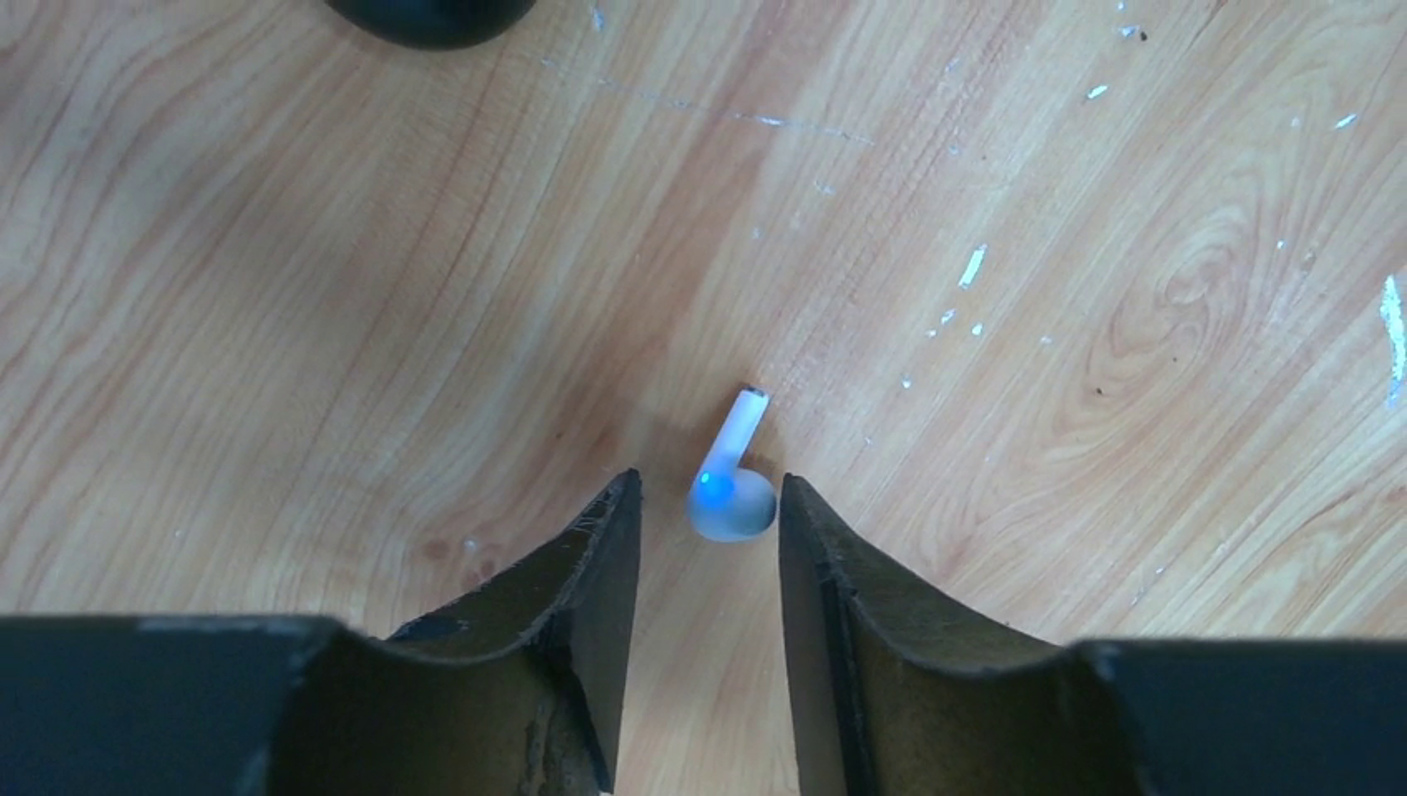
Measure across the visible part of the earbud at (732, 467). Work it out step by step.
Physical size ≈ 2.9 cm
Edge pixels: (732, 407), (732, 541)
Size in pixels = 541 - 407 = 134 px
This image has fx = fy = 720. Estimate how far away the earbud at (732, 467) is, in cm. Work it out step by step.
Distance = focal length * physical size / size in pixels = 720 * 2.9 / 134 = 15.6 cm
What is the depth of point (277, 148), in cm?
11.9
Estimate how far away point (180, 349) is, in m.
0.130
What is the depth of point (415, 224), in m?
0.127
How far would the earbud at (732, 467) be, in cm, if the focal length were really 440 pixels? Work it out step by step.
Distance = focal length * physical size / size in pixels = 440 * 2.9 / 134 = 9.5 cm
